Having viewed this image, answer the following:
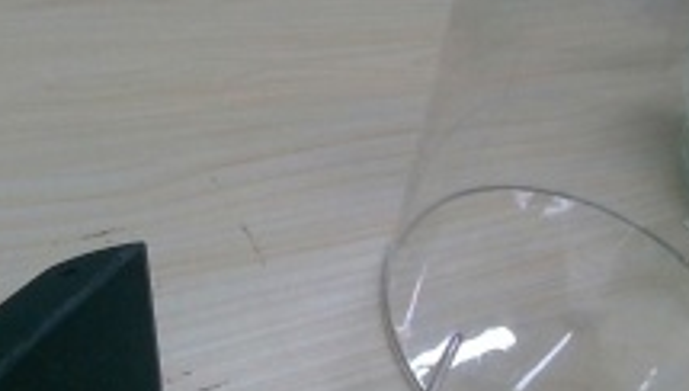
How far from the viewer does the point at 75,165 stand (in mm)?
247

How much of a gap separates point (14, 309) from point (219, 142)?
7.92 inches

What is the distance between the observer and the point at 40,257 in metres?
0.21

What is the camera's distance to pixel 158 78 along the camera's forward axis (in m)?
0.29

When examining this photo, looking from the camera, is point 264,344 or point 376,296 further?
point 376,296

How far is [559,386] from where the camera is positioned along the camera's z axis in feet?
0.71

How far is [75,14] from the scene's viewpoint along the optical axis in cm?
31.6

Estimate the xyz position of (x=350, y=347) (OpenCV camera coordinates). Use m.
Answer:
(0.002, 0.047, 0.212)

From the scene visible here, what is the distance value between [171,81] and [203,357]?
135 millimetres

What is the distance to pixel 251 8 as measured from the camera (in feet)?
1.17

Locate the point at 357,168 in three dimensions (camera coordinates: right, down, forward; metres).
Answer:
(0.006, -0.011, 0.278)

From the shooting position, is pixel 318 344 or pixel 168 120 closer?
pixel 318 344

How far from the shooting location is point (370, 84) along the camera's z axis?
0.33 meters

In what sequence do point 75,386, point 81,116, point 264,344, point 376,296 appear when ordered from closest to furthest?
point 75,386, point 264,344, point 376,296, point 81,116

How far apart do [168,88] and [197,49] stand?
0.03m

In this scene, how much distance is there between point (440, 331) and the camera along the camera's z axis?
0.22 m

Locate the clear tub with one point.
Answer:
(575,334)
